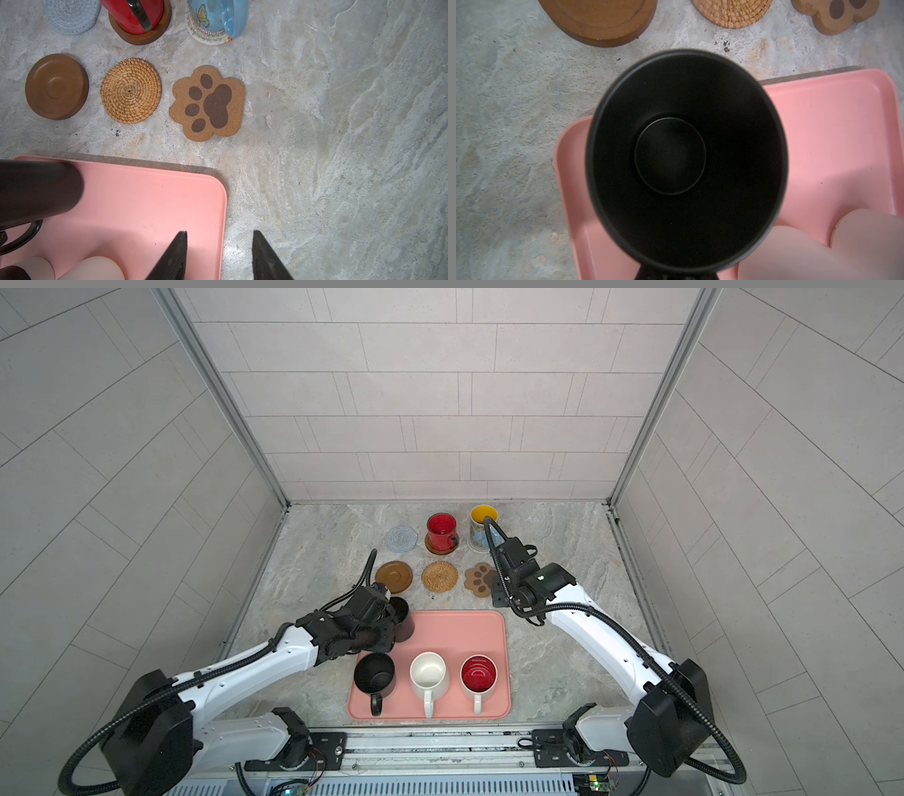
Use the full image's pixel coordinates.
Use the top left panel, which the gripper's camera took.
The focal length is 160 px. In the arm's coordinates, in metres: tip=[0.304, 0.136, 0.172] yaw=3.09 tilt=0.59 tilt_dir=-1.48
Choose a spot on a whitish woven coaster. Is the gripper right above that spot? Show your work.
Whitish woven coaster: at (207, 39)
Spot straight below the gripper: (223, 197)
Gap right in the image ≈ -0.024 m
Gap up in the image ≈ 0.243 m
Image right, in the arm's axes = (cos(yaw), sin(yaw)) = (cos(3.09), sin(3.09)) = (-0.999, 0.052)
Image up, in the arm's axes = (-sin(yaw), cos(yaw)) = (-0.052, -0.999)
Move = gap right × image right + gap up × image up = -0.024 × (-0.999, 0.052) + 0.243 × (-0.052, -0.999) = (0.011, -0.244) m
New position = tip + move = (0.304, 0.136) + (0.011, -0.244) = (0.315, -0.108) m
Distance to move = √(0.011² + (-0.244)²) = 0.244 m
Lined up (within 0.02 m)? 0.244 ≥ 0.02, so no
